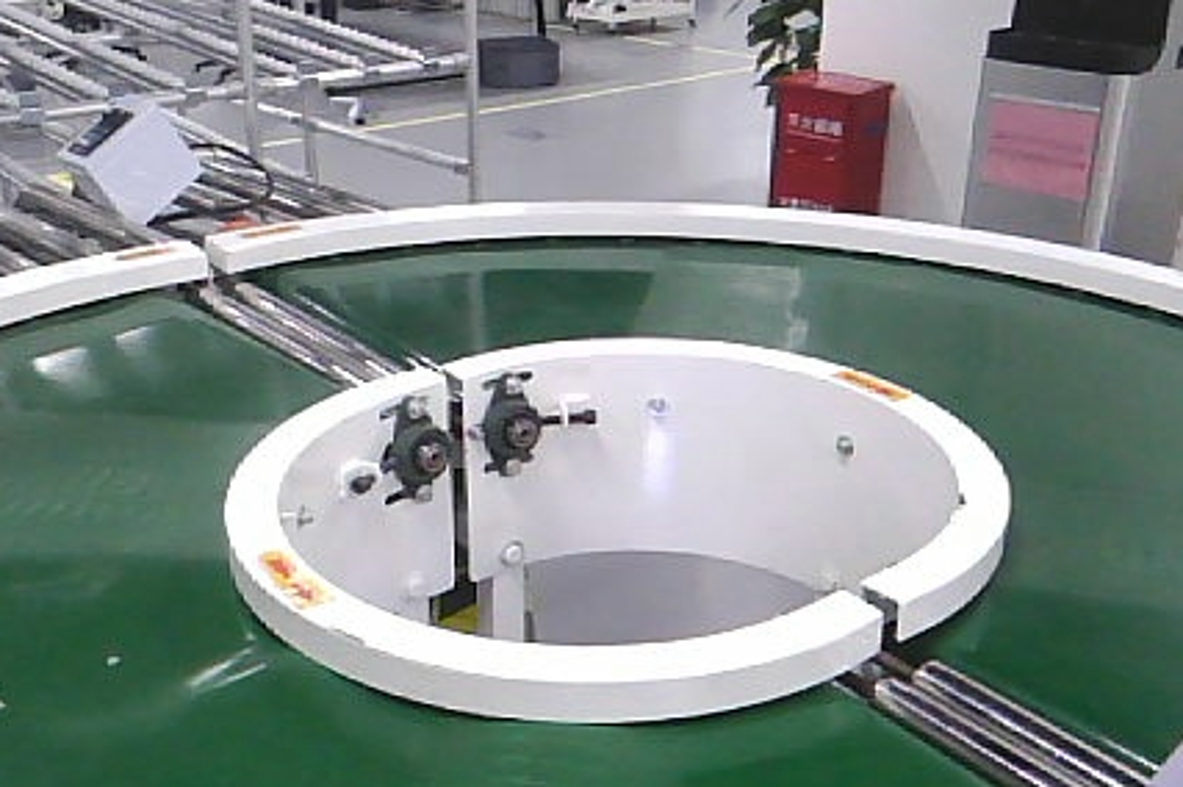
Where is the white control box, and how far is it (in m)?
(145, 156), 2.080 m
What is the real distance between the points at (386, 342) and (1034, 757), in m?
0.90
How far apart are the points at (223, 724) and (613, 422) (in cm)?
63.1
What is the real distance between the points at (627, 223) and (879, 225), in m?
0.33
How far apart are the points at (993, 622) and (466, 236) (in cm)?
105.5
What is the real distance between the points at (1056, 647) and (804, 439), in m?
0.42
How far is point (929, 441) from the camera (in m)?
1.20
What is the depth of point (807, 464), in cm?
134.5
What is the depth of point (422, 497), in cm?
132.1
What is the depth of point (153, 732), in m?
0.87
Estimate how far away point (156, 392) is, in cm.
138.1
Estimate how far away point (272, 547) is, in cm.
100.0
